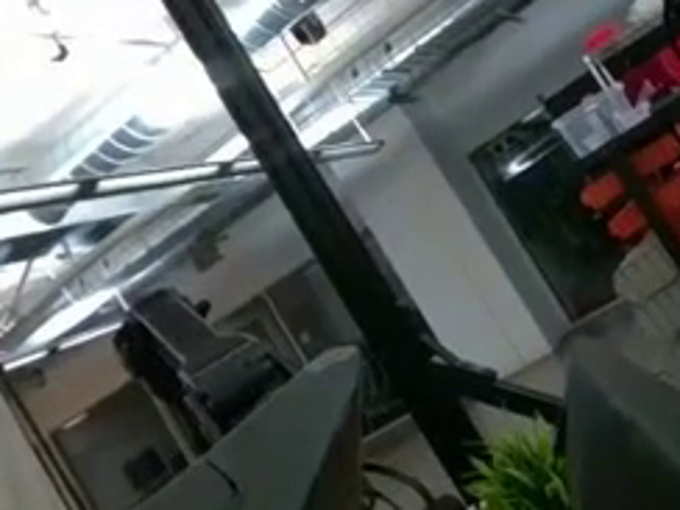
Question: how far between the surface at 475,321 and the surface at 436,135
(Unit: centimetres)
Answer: My estimate is 115.6 cm.

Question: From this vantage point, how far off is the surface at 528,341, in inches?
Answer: 206.0 in, roughly.

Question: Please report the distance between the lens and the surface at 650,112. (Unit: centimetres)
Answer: The camera is 264.8 cm from the surface at 650,112.

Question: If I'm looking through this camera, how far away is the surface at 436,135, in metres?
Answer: Close to 5.447 m.

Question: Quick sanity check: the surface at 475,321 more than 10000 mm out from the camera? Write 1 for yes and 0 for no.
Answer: 0

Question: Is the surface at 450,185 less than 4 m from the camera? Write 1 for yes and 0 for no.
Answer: 0

